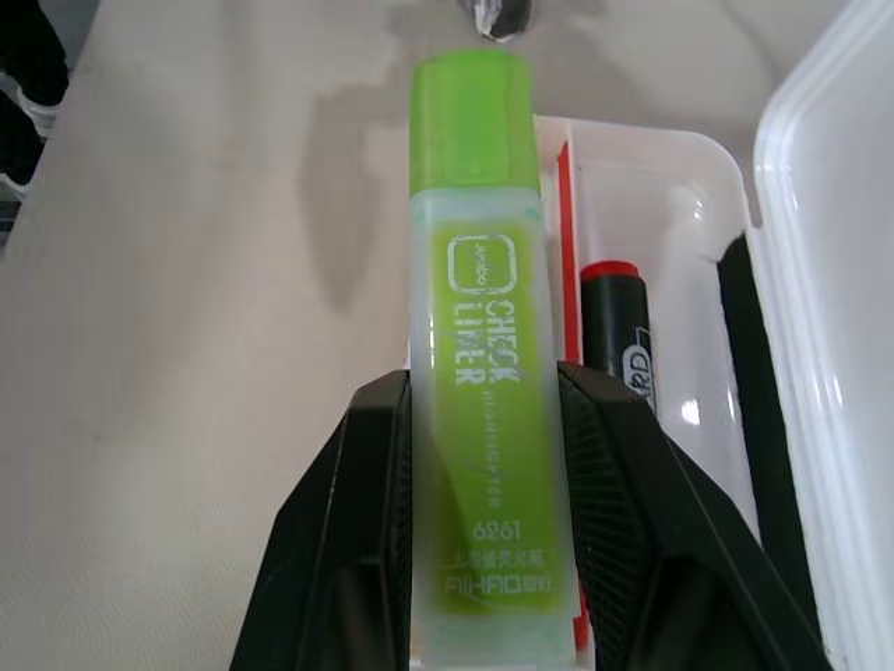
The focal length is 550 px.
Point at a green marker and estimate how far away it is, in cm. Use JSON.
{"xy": [478, 350], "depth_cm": 8.7}
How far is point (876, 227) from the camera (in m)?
0.11
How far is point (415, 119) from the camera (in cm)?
10.5
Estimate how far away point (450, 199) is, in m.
0.10
